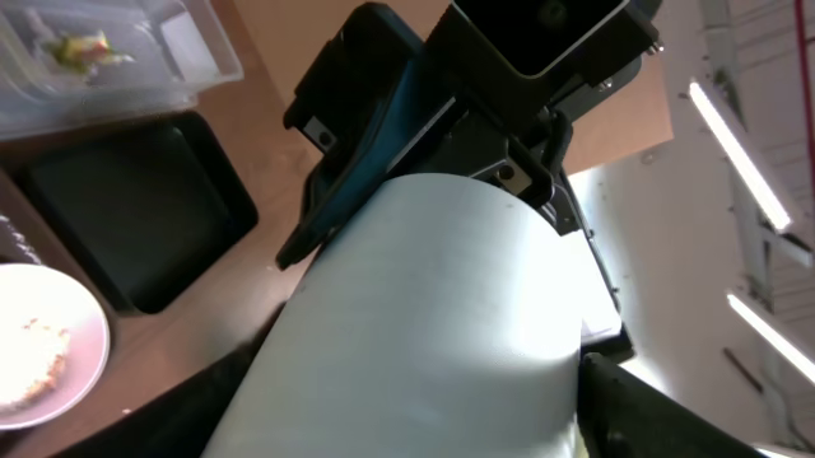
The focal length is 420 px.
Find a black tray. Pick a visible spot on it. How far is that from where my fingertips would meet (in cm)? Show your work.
Where the fingertips would meet: pixel (406, 375), depth ≈ 9.5 cm
Black tray: pixel (136, 192), depth ≈ 49.4 cm
Ahead = object depth - fingertip depth = 49.4 - 9.5 = 39.9 cm
Right of the fingertips ≈ -32.9 cm
Down from the fingertips ≈ -7.8 cm
Total distance = √(ahead² + right² + down²) = √(39.9² + (-32.9)² + (-7.8)²) = 52.3 cm
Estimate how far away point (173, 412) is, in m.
0.068
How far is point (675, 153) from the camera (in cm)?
322.7
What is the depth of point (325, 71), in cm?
16.7
